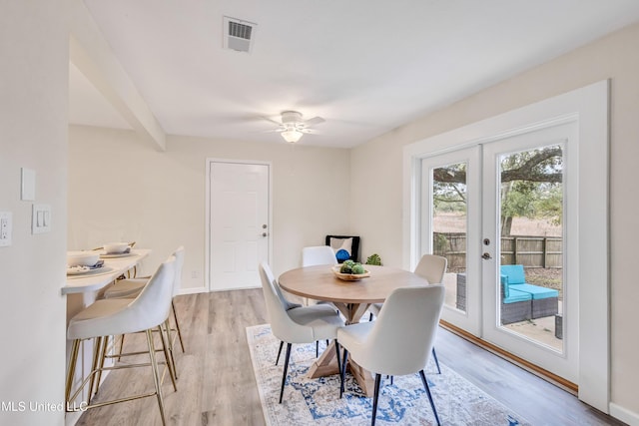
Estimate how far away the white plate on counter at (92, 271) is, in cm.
167.0
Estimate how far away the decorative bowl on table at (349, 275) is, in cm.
211.5
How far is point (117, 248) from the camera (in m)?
2.360
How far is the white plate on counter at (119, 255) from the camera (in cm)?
232.4
